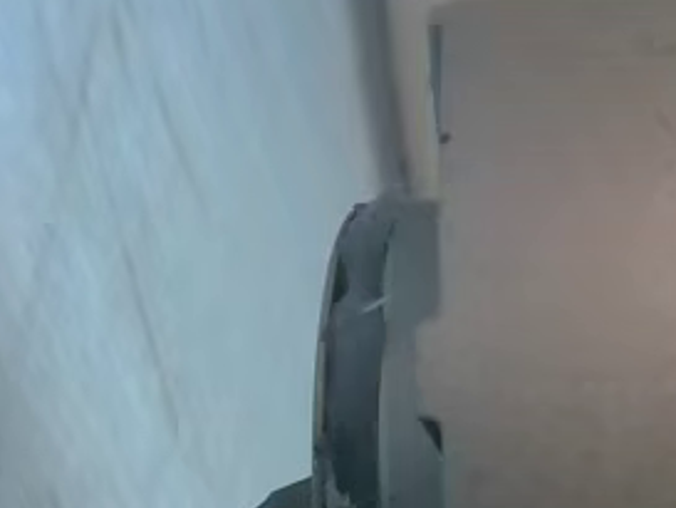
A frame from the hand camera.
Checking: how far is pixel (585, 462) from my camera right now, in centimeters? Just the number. 6.2
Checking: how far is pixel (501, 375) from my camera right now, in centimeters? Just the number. 6.6
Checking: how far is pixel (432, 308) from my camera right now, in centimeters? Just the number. 7.5
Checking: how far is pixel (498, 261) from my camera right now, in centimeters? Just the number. 7.0
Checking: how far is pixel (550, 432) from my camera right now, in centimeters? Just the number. 6.4
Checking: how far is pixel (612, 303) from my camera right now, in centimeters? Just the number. 6.7
